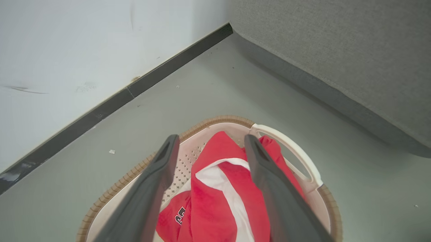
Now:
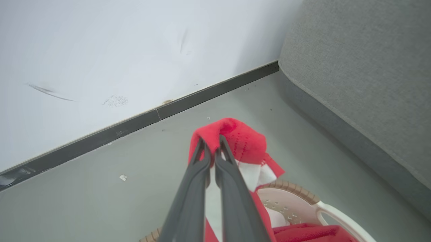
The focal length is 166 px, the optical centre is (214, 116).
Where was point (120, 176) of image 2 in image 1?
[110, 151]
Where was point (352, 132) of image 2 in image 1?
[295, 70]
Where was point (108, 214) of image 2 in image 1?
[107, 181]
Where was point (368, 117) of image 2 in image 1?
[302, 53]
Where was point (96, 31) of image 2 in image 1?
[46, 25]
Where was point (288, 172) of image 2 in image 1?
[253, 117]
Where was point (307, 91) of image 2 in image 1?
[255, 42]
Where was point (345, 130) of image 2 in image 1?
[290, 70]
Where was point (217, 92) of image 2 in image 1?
[182, 61]
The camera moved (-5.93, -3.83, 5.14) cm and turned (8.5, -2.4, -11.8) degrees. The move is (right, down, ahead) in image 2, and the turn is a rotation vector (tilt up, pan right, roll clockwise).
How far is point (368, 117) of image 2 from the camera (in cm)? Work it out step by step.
In image 1: (302, 53)
Lens distortion: too large to triangulate
Estimated depth ≈ 26.8 cm
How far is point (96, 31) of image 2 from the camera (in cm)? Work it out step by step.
In image 1: (46, 25)
Lens distortion: too large to triangulate
Estimated depth ≈ 25.3 cm
